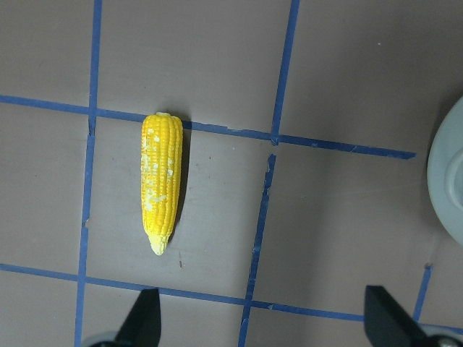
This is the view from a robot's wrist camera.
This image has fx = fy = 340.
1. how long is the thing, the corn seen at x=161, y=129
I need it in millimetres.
182
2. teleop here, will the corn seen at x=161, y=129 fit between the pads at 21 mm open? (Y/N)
N.
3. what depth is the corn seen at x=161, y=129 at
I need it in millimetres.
388
